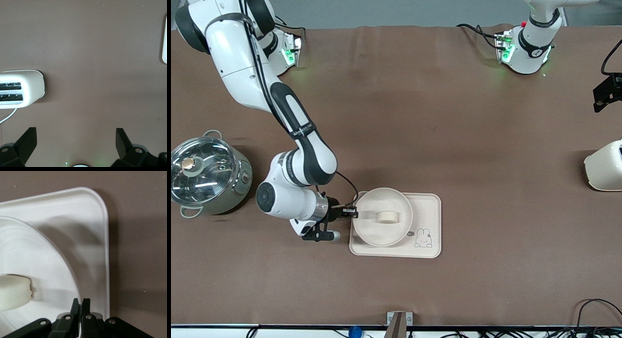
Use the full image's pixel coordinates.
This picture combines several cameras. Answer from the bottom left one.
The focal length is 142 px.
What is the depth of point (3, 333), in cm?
23.2
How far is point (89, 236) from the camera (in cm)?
18.2
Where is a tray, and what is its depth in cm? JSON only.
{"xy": [83, 221], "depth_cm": 18.1}
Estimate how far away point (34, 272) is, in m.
0.198
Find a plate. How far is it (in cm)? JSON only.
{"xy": [17, 247], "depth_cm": 19.2}
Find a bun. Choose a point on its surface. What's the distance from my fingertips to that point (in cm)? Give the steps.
Where the fingertips would meet: pixel (81, 306), depth ≈ 16.4 cm
Bun: pixel (6, 292), depth ≈ 17.6 cm
Ahead = object depth - fingertip depth = 17.6 - 16.4 = 1.2 cm
Right of the fingertips ≈ -9.6 cm
Down from the fingertips ≈ -1.2 cm
Distance = sqrt(ahead^2 + right^2 + down^2) = sqrt(1.2^2 + (-9.6)^2 + (-1.2)^2) = 9.7 cm
